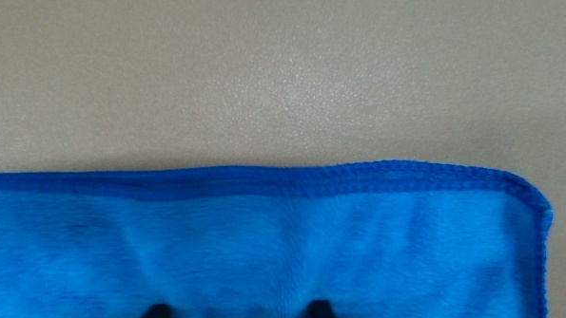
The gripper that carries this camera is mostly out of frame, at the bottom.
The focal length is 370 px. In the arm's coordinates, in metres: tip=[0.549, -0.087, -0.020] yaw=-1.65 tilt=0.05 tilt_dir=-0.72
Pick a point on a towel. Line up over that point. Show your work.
Towel: pixel (423, 252)
Going straight down, the gripper lands at: (239, 317)
Gap right in the image ≈ 0.072 m
Gap up in the image ≈ 0.034 m
Image right, in the arm's axes = (cos(yaw), sin(yaw)) = (cos(-1.65), sin(-1.65)) = (-0.079, -0.997)
Image up, in the arm's axes = (-sin(yaw), cos(yaw)) = (0.997, -0.079)
Move = gap right × image right + gap up × image up = 0.072 × (-0.079, -0.997) + 0.034 × (0.997, -0.079) = (0.028, -0.074) m
New position = tip + move = (0.549, -0.087) + (0.028, -0.074) = (0.577, -0.161) m
Distance to move = √(0.028² + (-0.074)²) = 0.079 m
Lined up before moving (within 0.02 m)? 0.079 ≥ 0.02, so no
